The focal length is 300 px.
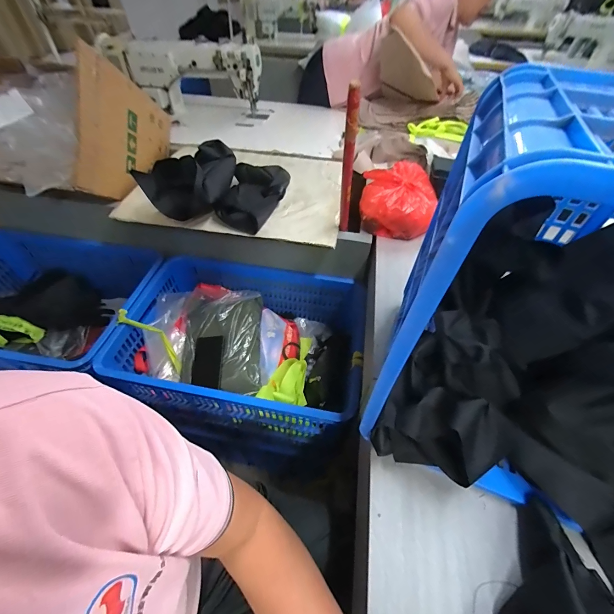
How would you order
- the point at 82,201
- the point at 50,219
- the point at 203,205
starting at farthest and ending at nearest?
the point at 50,219, the point at 82,201, the point at 203,205

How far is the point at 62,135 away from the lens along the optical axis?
27.65 inches

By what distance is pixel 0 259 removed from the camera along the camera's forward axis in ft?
3.116

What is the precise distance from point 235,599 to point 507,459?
443 millimetres

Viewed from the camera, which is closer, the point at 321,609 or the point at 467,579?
the point at 321,609

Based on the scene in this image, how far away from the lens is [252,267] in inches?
35.80

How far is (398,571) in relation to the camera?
14.36 inches

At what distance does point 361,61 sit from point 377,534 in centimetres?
158.9

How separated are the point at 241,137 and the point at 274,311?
0.781 m

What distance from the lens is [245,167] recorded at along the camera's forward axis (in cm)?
86.1

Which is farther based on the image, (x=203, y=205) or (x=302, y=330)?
(x=302, y=330)

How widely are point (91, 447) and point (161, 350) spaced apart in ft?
2.436

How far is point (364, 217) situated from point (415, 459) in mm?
577

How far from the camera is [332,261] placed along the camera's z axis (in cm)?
83.6

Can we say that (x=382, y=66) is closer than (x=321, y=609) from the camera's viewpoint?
No

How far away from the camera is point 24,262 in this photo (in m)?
0.976

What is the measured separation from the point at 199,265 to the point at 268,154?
1.497 ft

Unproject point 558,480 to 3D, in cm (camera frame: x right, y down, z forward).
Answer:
(31.4, 21.7, 37.9)

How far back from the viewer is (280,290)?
0.951 meters

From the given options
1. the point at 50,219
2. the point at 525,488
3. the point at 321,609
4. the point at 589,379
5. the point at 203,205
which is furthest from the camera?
the point at 50,219

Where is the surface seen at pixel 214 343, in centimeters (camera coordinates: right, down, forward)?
(-25.7, 10.0, 84.3)

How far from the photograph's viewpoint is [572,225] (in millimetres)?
429

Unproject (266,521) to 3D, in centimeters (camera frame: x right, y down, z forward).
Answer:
(-4.5, 24.0, 34.0)
